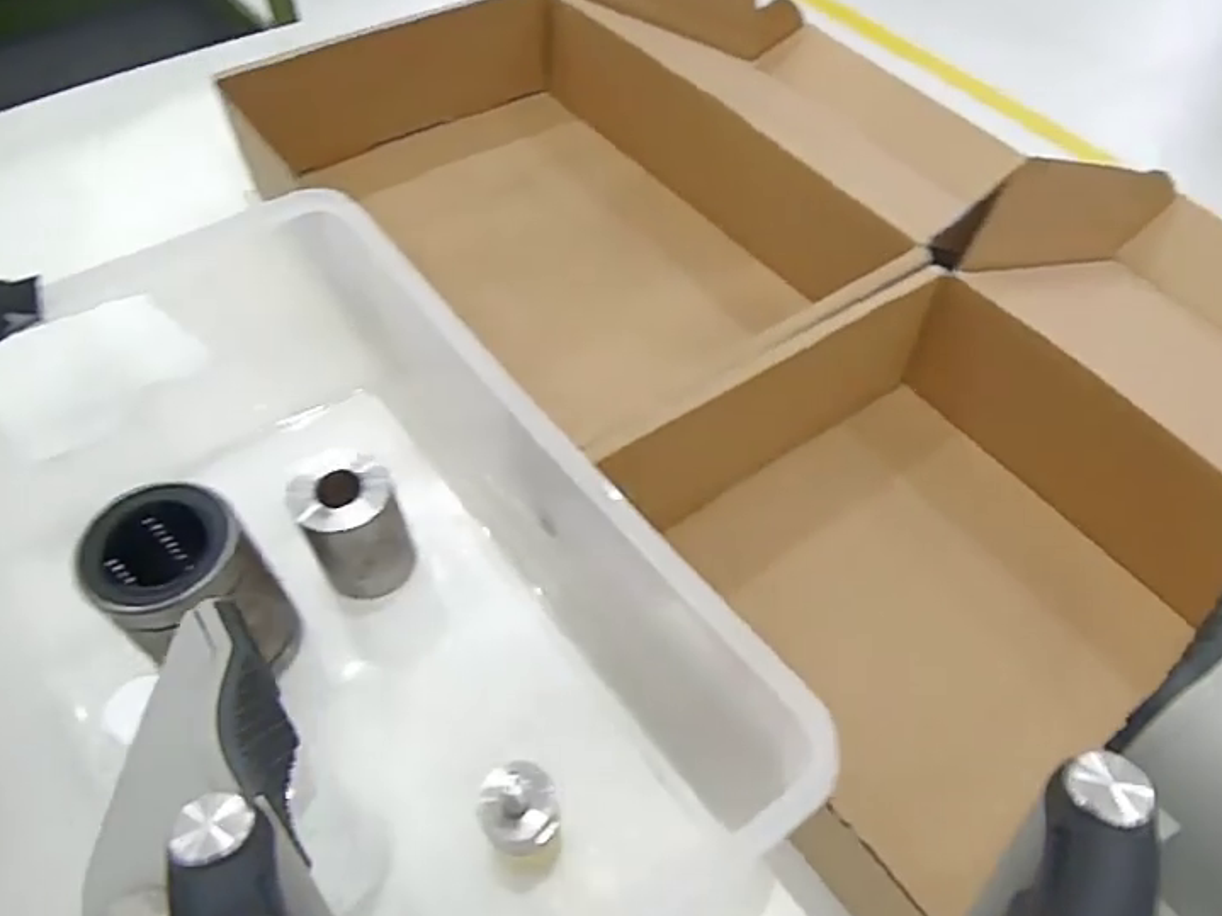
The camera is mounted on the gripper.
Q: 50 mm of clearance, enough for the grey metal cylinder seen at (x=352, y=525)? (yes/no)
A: Yes
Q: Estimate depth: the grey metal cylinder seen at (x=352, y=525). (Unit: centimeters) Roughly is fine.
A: 30 cm or so.
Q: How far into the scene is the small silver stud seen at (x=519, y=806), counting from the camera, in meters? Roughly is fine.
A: 0.25 m, roughly.
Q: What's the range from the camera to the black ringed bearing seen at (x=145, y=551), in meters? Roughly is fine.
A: Maybe 0.28 m.
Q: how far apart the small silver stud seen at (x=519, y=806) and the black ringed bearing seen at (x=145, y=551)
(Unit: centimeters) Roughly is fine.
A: Close to 16 cm.
